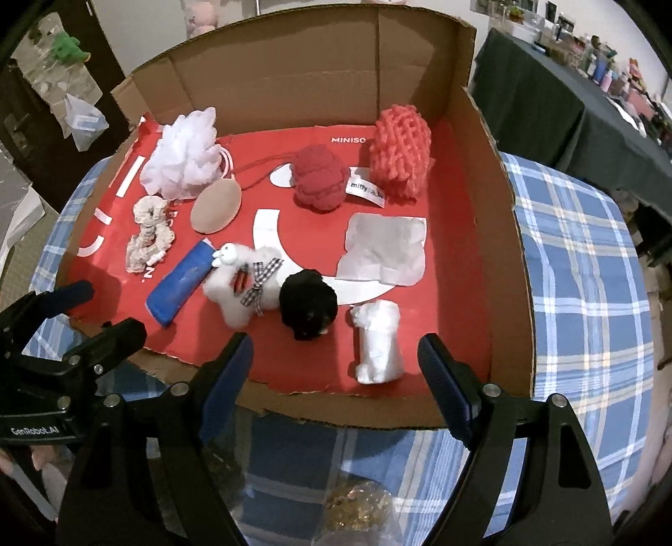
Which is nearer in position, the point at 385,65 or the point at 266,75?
the point at 385,65

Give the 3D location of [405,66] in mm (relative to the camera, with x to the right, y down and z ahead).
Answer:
(64, -180, 175)

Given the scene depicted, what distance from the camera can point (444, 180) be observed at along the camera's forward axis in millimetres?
194

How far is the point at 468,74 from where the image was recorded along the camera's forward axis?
144 millimetres

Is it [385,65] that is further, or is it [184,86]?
[184,86]

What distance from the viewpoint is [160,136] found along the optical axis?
244 millimetres

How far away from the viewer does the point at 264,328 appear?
167 mm

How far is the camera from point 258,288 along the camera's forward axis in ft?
0.543

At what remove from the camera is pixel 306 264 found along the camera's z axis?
0.186 m

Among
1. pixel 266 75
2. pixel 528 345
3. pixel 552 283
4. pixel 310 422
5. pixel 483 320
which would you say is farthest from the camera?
pixel 266 75

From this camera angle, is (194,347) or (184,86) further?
(184,86)

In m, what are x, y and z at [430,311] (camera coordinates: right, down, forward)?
(0.064, 0.029, 0.162)

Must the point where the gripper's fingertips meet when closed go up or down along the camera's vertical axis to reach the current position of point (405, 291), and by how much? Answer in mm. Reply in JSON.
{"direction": "up", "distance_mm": 21}

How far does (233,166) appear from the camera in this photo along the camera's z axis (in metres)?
0.239

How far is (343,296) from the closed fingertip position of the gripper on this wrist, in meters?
0.047

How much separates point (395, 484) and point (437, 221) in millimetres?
192

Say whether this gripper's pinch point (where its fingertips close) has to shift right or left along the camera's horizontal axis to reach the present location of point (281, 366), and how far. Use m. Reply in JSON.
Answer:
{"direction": "left", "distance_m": 0.035}

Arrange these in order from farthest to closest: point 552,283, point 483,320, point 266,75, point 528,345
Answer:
point 266,75
point 552,283
point 483,320
point 528,345

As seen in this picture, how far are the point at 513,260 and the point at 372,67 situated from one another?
203 millimetres

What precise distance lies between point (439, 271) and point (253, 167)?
0.645ft

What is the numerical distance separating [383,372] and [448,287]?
75 mm

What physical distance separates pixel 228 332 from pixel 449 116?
265mm

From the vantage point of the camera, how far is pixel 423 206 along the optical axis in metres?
0.201

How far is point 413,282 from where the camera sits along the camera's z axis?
0.556 ft

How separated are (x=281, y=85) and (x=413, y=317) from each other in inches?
9.57

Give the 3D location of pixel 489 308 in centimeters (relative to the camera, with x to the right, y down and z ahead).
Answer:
(8.7, 2.2, 12.5)

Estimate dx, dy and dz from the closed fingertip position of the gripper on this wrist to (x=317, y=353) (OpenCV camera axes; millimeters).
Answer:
(-11, 18, 29)
